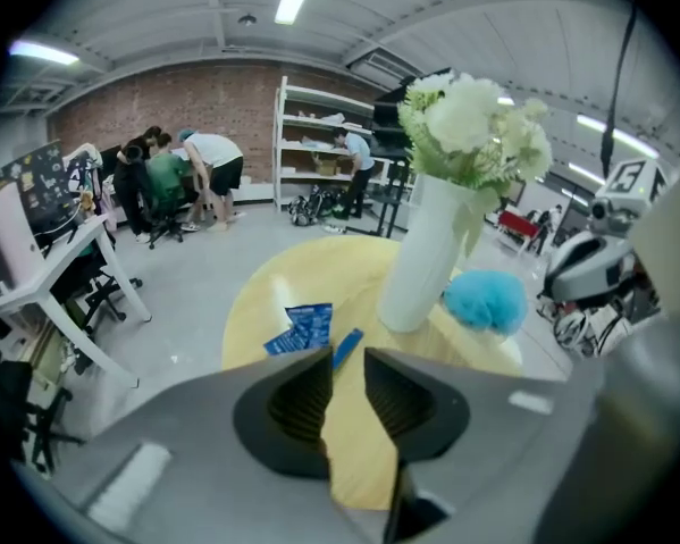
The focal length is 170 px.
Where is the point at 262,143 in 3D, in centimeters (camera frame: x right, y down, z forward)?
(-131.5, -213.7, 230.4)

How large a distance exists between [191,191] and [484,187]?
107.33 inches

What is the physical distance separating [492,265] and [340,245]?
2869mm

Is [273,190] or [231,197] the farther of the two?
[273,190]

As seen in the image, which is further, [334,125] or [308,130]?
[308,130]

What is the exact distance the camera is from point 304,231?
84.71 inches

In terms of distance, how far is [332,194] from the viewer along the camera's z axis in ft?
8.23

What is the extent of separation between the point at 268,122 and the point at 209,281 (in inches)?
105.38

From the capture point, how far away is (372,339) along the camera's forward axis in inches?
10.45

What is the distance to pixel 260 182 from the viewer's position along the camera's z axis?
2679 mm

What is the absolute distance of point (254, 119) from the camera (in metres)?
2.00

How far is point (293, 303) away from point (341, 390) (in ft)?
0.55

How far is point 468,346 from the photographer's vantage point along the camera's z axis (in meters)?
0.26

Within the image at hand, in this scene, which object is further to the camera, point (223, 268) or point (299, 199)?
point (299, 199)

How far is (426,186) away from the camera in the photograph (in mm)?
169

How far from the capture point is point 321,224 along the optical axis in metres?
2.38

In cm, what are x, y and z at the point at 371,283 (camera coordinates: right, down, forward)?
(7.0, 2.5, 37.3)

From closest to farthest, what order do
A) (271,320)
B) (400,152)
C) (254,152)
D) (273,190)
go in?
(271,320) → (400,152) → (254,152) → (273,190)

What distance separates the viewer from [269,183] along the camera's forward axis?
9.070 ft

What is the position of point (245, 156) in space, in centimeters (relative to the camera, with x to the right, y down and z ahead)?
(-158.9, -191.1, 229.9)

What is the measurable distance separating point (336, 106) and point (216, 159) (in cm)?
218.8

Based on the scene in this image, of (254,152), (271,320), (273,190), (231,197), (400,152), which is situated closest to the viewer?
(271,320)

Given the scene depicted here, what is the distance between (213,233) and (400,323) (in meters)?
2.40
